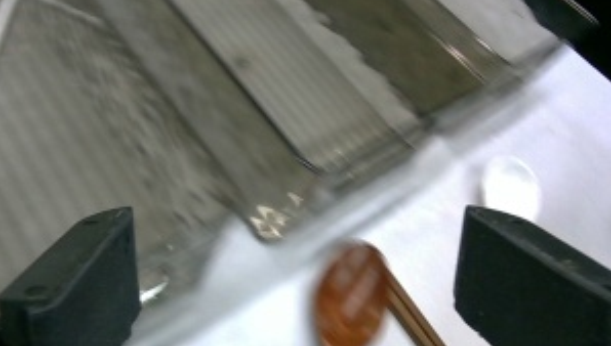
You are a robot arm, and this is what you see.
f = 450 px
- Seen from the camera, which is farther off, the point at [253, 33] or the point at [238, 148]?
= point at [253, 33]
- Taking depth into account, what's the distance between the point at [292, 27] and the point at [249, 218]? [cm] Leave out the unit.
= 19.2
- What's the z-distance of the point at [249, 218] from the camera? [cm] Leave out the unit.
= 24.8
